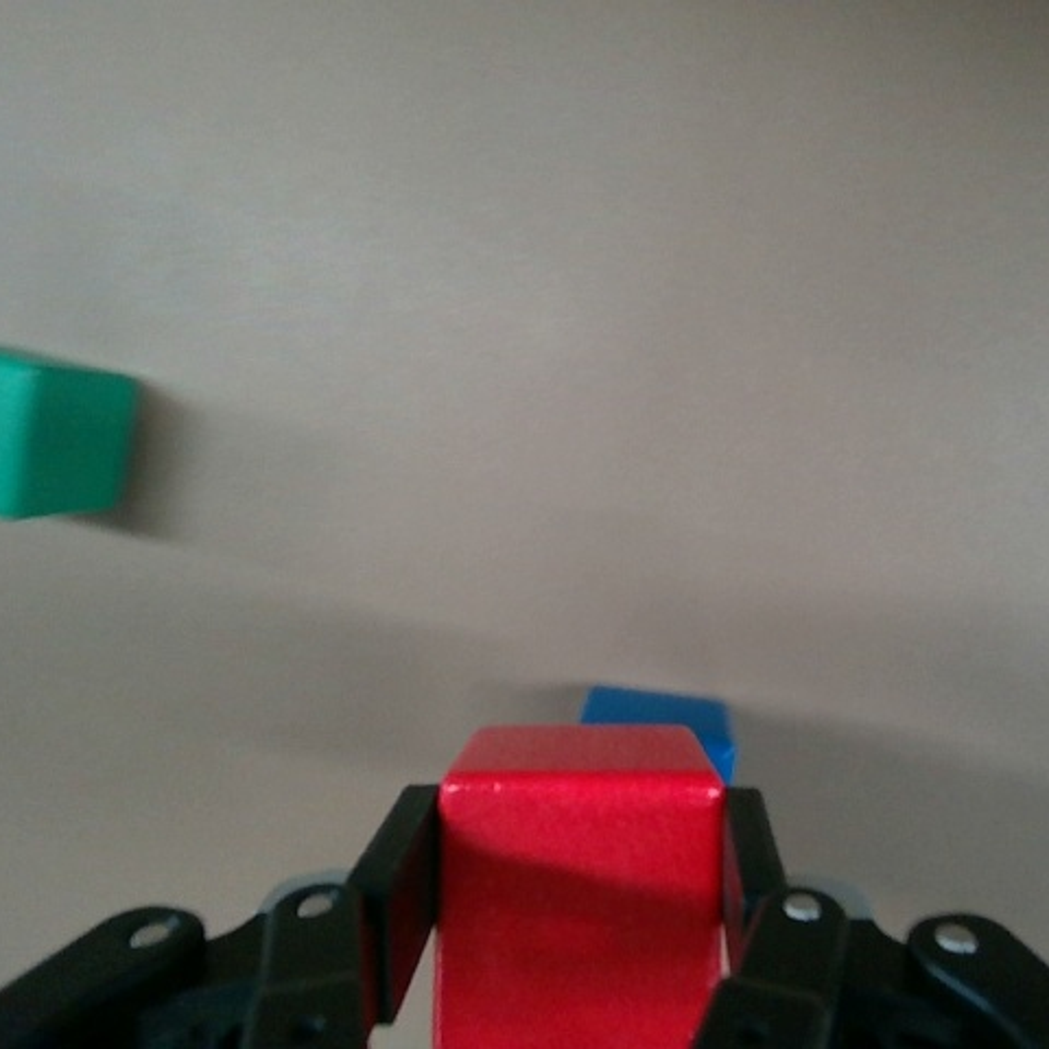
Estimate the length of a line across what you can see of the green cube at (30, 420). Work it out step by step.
Real size ≈ 5.0 cm
Endpoints: (12, 518), (43, 359)
Size in pixels = √((43 - 12)² + (518 - 359)²) = 162 px
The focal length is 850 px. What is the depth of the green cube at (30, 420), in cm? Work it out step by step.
Distance from the camera = focal length · real size / size in pixels = 850 · 5.0 / 162 = 26.2 cm
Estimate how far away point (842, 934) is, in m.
0.110
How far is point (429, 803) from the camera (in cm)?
14.8
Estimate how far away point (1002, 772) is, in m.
0.302
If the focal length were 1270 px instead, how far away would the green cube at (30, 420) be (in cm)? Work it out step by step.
Distance from the camera = focal length · real size / size in pixels = 1270 · 5.0 / 162 = 39.2 cm
